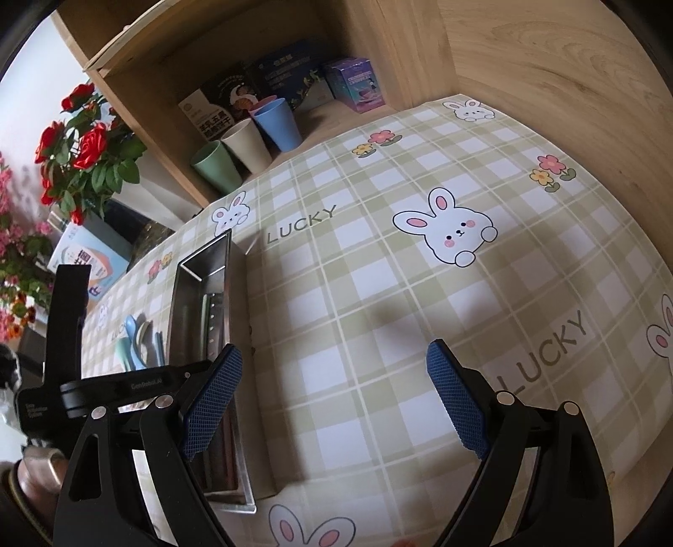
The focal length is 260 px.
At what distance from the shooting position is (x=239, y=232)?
348 mm

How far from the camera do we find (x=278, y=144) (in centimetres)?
47.1

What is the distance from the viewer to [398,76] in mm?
336

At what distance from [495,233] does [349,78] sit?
42.3 centimetres

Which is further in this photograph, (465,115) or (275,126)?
(275,126)

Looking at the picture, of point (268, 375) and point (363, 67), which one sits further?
point (363, 67)

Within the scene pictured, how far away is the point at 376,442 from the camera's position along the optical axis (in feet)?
0.50

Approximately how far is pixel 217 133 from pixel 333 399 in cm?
61.1

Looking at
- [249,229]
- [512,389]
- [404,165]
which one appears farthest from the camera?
[249,229]

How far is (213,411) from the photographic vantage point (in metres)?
0.08

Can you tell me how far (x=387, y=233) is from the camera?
0.807 ft

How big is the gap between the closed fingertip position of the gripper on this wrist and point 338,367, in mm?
73

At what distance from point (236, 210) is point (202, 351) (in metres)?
0.23

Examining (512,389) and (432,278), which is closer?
(512,389)

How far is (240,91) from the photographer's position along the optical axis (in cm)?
44.7

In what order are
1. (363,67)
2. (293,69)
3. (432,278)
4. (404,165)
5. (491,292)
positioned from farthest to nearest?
(293,69), (363,67), (404,165), (432,278), (491,292)

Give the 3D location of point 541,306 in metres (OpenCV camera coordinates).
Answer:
(0.161, 0.020, 0.152)

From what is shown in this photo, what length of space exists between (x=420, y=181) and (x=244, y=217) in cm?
25.1

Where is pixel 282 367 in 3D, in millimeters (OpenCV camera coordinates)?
(-43, 75, 213)

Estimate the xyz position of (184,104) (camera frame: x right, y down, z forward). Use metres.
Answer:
(-0.337, -0.399, 0.420)

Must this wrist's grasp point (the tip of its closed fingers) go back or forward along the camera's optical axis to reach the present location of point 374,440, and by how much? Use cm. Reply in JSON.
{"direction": "forward", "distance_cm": 2.5}

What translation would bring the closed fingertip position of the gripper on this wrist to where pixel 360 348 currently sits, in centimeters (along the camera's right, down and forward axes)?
(2.1, 1.7, 6.7)

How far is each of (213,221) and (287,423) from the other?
345 millimetres

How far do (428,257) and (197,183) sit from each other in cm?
41.8

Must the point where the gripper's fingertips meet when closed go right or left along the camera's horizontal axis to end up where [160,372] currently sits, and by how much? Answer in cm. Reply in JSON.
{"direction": "left", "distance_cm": 10.8}

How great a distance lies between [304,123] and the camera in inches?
21.27

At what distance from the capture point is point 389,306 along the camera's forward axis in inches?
8.09
